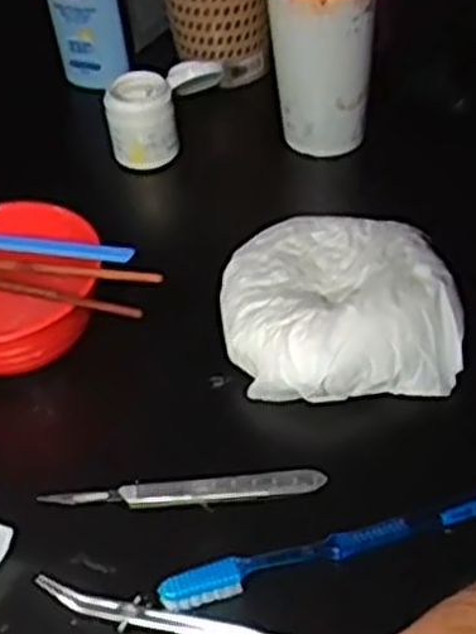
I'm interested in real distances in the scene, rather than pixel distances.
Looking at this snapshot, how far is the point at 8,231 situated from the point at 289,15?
21.5 centimetres

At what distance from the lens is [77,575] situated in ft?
1.424

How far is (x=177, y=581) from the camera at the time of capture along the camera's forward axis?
409 millimetres

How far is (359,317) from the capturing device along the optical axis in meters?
0.479

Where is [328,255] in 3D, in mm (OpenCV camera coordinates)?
(51, -33, 526)

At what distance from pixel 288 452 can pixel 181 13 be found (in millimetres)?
344

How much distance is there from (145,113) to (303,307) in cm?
21.4

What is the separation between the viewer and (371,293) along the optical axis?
1.602ft

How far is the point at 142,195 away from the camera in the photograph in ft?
2.259

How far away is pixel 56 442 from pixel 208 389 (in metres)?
0.088

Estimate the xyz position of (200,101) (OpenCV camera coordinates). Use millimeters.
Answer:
(-29, -166, 752)

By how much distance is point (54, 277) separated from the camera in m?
0.503

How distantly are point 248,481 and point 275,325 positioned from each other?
0.273 ft

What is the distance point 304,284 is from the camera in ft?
1.683

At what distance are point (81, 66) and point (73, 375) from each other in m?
0.301

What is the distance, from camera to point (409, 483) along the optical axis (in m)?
0.549

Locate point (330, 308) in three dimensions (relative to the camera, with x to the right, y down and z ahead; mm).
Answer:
(48, -4, 486)

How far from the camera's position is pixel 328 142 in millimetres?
645
